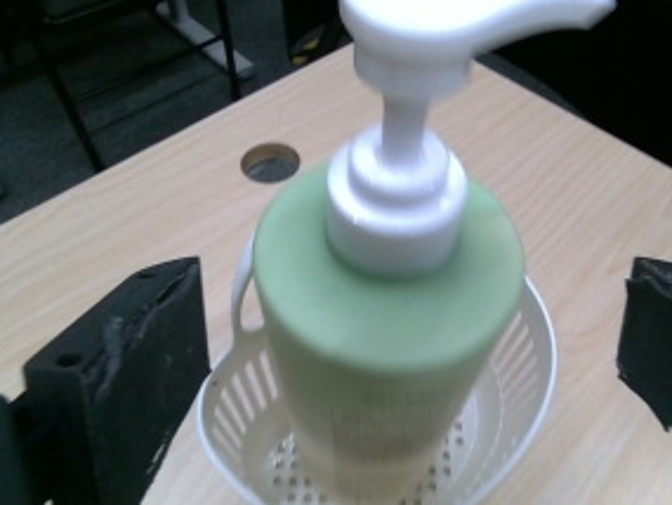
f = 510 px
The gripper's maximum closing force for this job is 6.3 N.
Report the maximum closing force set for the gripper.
6.3 N
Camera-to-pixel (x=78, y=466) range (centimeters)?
approx. 6.5 centimeters
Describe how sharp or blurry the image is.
The image is rather soft and slightly blurry, so the small print is not readable.
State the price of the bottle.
Can't tell from the photo.
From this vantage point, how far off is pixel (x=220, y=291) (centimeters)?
approx. 35.8 centimeters
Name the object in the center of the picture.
It is a green bottle with a white pump top.
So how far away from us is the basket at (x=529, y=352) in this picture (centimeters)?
approx. 23.5 centimeters
